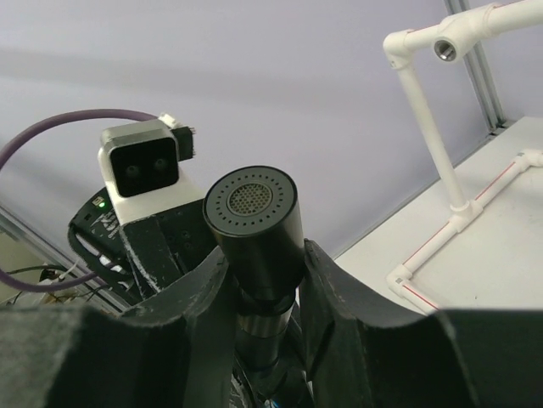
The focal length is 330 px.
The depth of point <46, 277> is 67.8 centimeters.
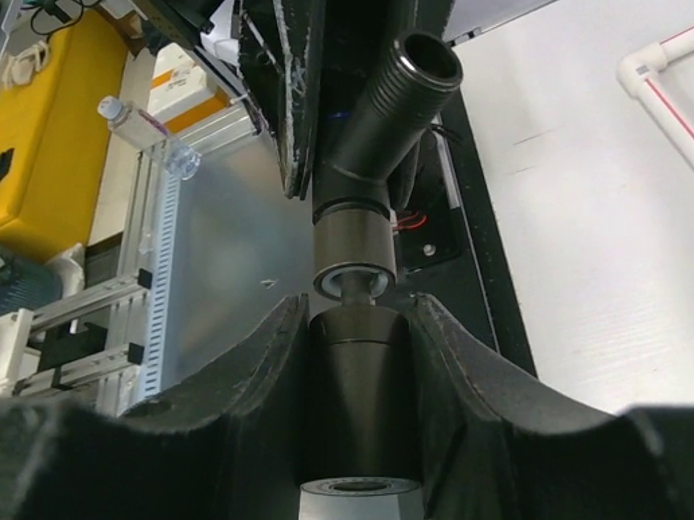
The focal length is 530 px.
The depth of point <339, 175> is 15.2 centimeters.
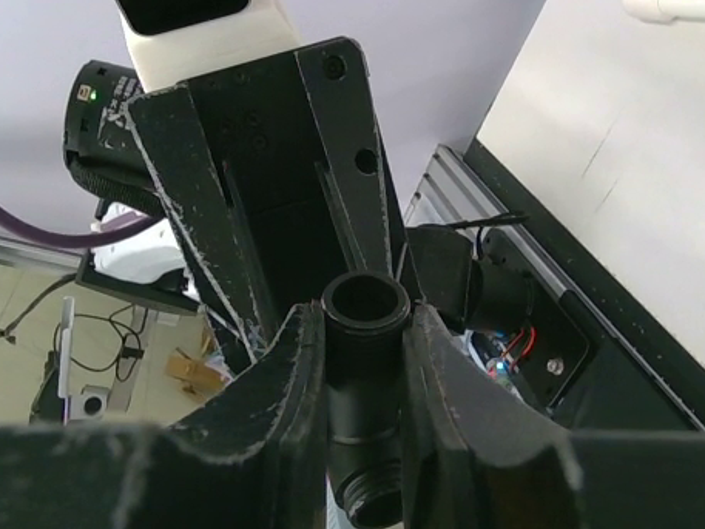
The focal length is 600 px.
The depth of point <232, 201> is 19.9 centimeters.
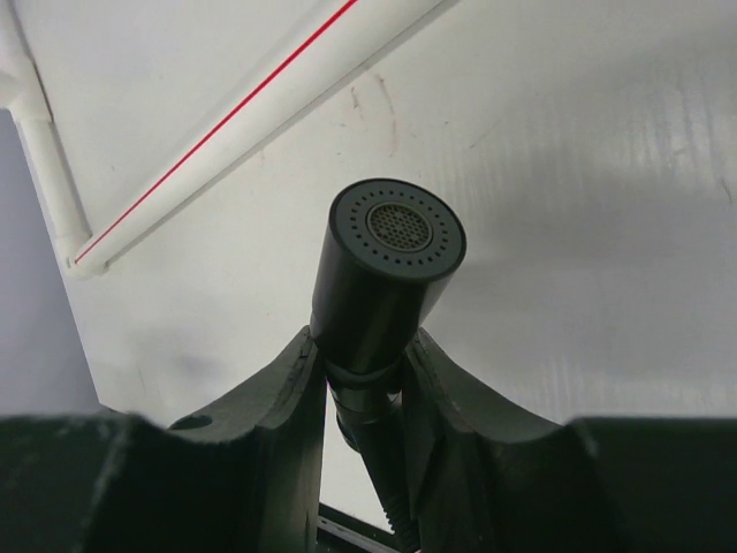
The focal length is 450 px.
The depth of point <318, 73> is 18.9 centimeters.
